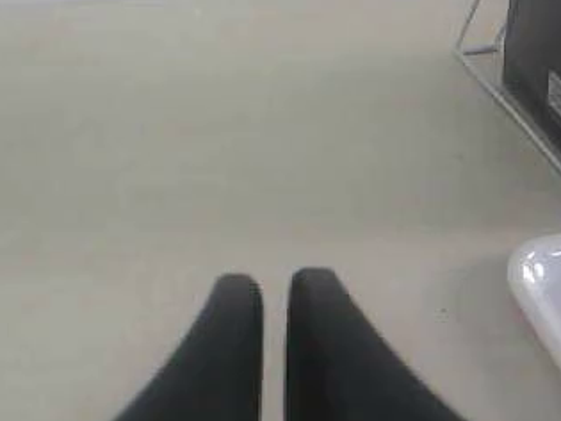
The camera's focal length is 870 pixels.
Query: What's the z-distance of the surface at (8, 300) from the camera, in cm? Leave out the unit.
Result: 40.9
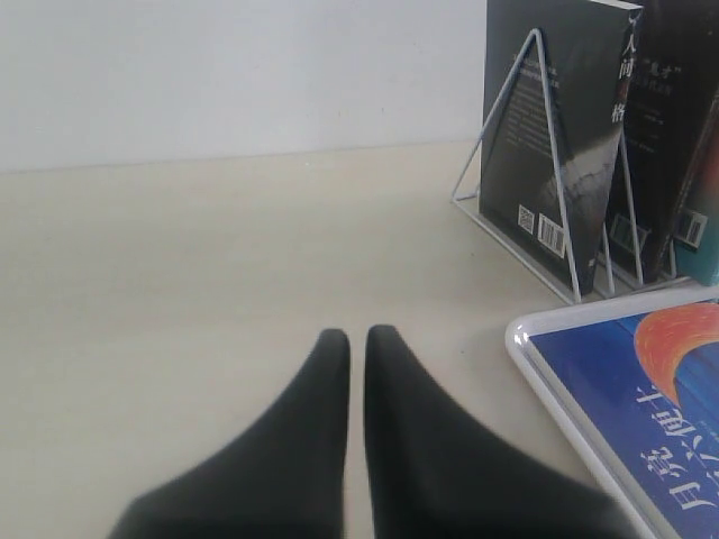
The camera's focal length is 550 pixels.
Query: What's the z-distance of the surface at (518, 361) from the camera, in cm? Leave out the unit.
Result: 37.5
